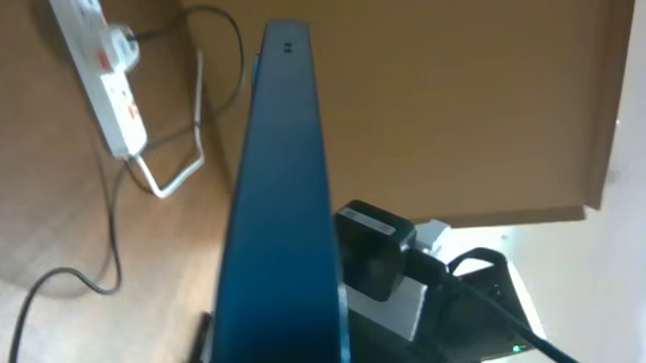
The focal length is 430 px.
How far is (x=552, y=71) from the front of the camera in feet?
2.798

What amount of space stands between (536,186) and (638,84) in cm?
186.7

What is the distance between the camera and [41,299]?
36.7 centimetres

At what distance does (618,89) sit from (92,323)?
96.1 cm

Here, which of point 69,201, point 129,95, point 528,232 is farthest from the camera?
point 528,232

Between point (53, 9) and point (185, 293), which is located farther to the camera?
point (185, 293)

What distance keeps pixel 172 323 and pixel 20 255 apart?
0.974 ft

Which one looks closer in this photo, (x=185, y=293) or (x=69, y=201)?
(x=69, y=201)

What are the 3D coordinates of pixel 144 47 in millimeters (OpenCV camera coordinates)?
(-271, -204, 633)

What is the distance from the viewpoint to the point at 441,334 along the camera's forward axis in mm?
292

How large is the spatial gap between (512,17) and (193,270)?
2.372 ft

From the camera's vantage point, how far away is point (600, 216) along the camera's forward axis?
8.895 feet

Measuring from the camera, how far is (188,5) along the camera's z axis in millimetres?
821

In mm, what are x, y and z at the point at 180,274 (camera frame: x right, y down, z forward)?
(-221, 144, 652)

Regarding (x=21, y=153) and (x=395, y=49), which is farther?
(x=395, y=49)

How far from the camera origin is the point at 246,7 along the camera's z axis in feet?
2.678

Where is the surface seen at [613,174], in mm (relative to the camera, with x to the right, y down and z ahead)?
(1659, -39, 2585)

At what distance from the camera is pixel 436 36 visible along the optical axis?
82.5cm

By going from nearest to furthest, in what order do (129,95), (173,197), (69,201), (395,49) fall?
(69,201)
(129,95)
(173,197)
(395,49)

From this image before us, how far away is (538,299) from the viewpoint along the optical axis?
9.919ft

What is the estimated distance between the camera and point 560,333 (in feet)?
10.321

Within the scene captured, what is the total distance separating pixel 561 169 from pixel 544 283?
2.341 m

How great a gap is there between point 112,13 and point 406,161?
64.0 cm
